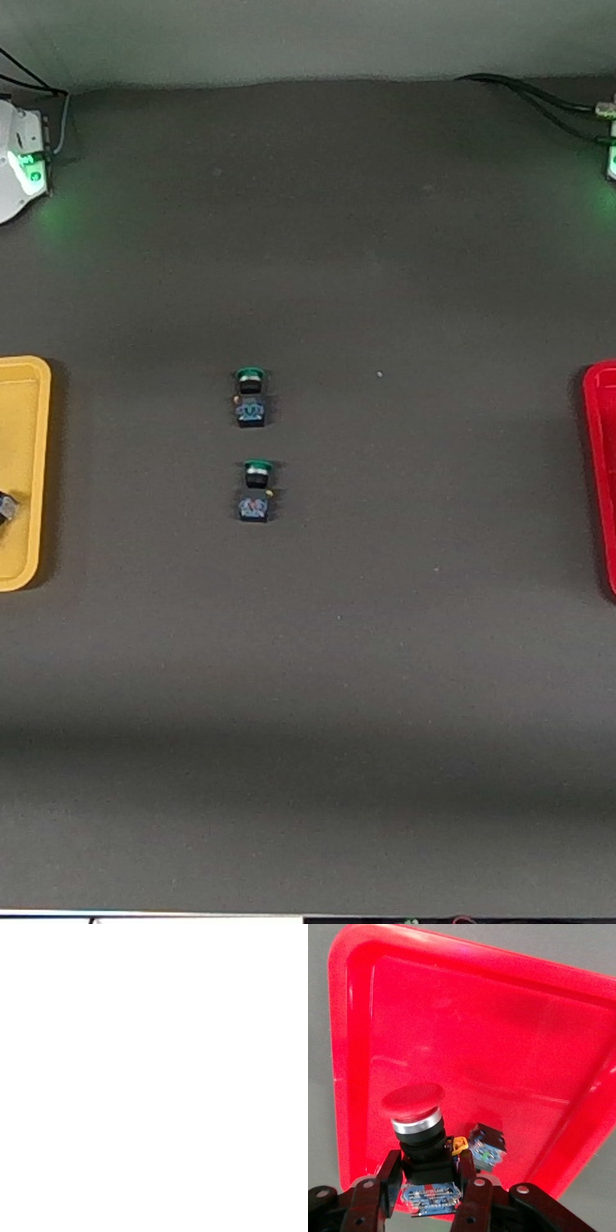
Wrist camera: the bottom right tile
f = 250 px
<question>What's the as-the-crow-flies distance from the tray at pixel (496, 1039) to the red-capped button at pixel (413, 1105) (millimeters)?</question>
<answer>120mm</answer>
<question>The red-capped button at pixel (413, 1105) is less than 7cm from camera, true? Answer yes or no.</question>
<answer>no</answer>
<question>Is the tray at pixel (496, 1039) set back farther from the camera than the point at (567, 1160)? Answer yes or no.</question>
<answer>no</answer>
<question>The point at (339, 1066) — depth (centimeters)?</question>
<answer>21.8cm</answer>
